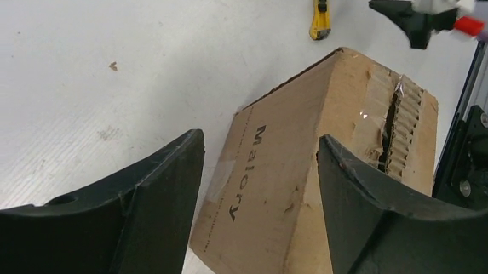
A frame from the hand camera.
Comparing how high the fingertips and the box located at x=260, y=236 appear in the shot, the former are higher.
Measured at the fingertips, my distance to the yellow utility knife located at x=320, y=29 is 0.380 m.
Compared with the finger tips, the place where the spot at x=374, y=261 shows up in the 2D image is lower.
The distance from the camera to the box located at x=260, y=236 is 0.218 m.
